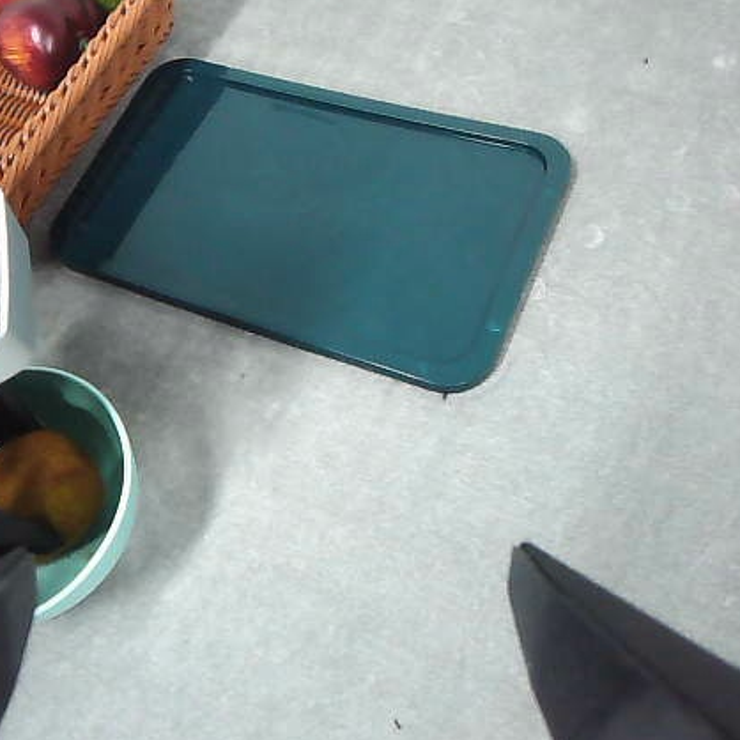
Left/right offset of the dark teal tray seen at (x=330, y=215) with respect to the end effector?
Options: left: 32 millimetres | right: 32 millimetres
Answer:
right: 32 millimetres
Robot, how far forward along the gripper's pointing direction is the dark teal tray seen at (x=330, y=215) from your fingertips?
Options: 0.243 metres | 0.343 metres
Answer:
0.343 metres
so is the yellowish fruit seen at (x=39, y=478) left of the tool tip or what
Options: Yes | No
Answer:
Yes
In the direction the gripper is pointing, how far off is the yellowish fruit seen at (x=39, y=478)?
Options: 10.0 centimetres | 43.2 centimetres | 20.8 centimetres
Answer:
20.8 centimetres
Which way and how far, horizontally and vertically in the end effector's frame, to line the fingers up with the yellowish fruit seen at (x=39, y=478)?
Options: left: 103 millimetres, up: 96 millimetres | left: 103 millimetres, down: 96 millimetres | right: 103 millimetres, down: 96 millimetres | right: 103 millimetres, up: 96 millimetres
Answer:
left: 103 millimetres, down: 96 millimetres
